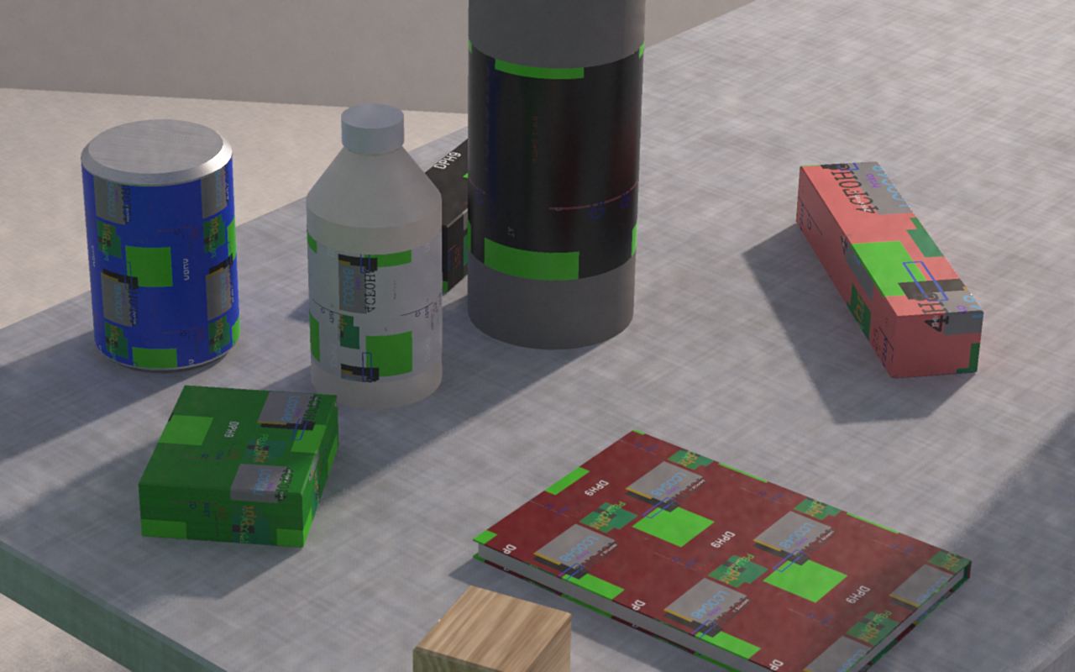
In the real scene, the book near (722, 561) and the bottle near (374, 268) are separated by 0.23 meters, point to point.
Taking depth into account, point (877, 417) and the can near (161, 244) are 0.36 meters apart.
The book near (722, 561) has a depth from the camera of 1.10 meters.
The camera is separated from the box near (240, 466) by 1.13 meters.
A straight line from the box near (240, 466) to point (569, 599) would be 0.16 meters long.
The Euclidean distance from point (117, 38) to point (429, 356) measures 2.43 meters.
